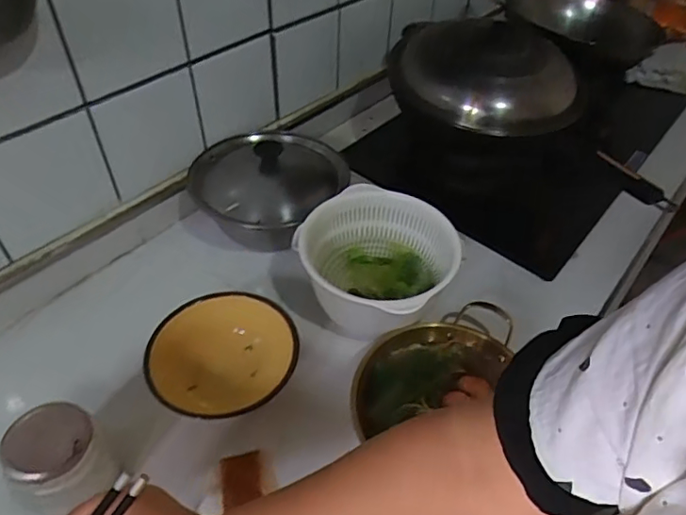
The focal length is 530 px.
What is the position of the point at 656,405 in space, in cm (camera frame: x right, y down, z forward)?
(14.4, 6.8, 23.6)

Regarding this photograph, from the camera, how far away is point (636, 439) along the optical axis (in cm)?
25.5

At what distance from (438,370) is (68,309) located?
0.523m

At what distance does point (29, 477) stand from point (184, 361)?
198mm

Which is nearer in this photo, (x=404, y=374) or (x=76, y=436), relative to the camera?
(x=76, y=436)

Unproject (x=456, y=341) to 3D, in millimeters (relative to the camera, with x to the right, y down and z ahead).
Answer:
(150, 111, 694)

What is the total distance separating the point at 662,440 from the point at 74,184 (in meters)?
0.721

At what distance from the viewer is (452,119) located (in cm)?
101.7

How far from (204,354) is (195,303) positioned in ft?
0.206

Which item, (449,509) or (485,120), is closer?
(449,509)

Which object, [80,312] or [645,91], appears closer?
[80,312]

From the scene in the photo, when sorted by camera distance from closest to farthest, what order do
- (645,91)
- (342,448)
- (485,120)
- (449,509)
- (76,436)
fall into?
(449,509)
(76,436)
(342,448)
(485,120)
(645,91)

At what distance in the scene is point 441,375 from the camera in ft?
2.117

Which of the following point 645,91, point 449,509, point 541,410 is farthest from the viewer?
point 645,91

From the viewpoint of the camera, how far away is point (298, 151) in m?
0.966

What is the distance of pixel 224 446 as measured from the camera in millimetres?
622

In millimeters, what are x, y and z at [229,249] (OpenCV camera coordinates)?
(-182, -13, 871)

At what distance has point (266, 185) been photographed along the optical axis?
2.654 ft

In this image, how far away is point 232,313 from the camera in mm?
664

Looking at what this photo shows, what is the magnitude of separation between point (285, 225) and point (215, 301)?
0.162 m

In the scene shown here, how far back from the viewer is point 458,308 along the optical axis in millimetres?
793

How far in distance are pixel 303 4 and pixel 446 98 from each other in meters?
0.339

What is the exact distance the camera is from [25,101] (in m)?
0.608
